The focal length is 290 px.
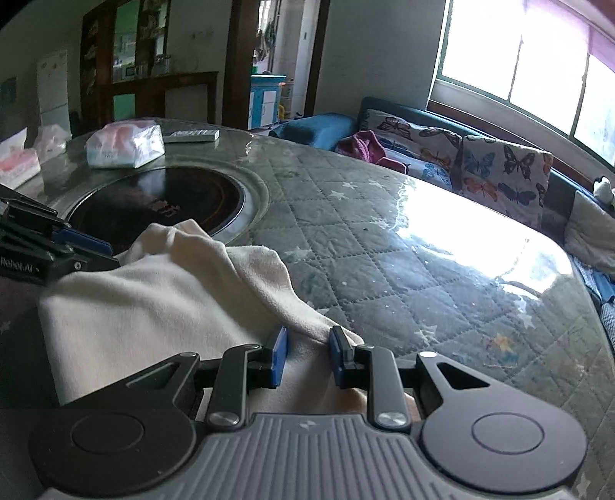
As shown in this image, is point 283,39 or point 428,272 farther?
point 283,39

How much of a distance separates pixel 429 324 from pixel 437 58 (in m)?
1.94

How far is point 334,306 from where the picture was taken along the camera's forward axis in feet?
0.70

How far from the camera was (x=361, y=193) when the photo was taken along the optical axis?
38.7cm

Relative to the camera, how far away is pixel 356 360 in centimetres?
10.1

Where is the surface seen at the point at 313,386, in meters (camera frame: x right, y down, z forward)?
(0.003, 0.060, 0.135)

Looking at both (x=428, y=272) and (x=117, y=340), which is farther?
(x=428, y=272)

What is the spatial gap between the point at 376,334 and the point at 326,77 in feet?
6.72

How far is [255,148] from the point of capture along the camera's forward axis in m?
0.50

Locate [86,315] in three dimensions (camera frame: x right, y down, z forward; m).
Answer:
(-0.129, 0.028, 0.128)

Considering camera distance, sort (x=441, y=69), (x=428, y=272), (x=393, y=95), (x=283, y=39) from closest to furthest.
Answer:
(x=428, y=272), (x=393, y=95), (x=441, y=69), (x=283, y=39)

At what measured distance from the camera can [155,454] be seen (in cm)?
4.2

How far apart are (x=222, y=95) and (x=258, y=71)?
1.43 m

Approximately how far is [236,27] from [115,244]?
243.2cm

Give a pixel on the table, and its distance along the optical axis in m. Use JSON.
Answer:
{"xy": [423, 269], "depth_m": 0.267}

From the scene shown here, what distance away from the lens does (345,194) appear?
0.37 m

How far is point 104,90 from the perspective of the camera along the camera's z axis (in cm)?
168.0

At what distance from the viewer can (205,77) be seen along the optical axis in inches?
76.86
